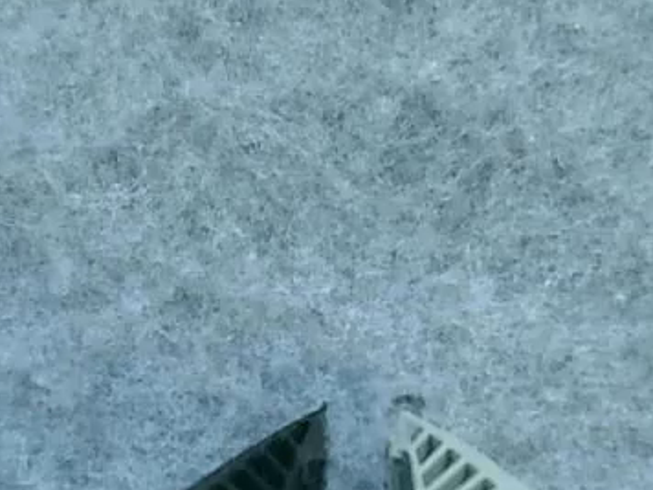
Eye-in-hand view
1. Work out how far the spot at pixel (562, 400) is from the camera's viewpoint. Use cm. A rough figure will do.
About 13 centimetres.
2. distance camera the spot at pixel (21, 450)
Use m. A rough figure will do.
Looks like 0.14 metres.
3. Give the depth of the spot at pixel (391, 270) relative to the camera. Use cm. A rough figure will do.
Depth: 13 centimetres.
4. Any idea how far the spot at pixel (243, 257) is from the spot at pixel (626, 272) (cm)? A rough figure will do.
Just about 6 centimetres.
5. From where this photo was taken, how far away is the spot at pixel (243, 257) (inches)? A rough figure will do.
Depth: 5 inches.
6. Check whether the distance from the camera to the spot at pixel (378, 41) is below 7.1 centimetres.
no
